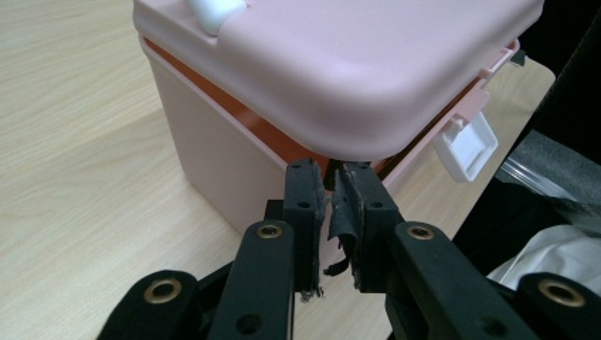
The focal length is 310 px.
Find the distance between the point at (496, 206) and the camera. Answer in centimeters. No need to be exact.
approx. 37 centimeters
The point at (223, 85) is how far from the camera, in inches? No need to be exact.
approx. 5 inches
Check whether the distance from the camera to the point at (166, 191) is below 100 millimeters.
no
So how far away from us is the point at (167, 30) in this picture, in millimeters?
approx. 124 millimeters
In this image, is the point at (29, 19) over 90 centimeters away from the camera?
no
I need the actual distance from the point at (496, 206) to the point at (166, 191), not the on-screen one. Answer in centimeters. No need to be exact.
approx. 37 centimeters
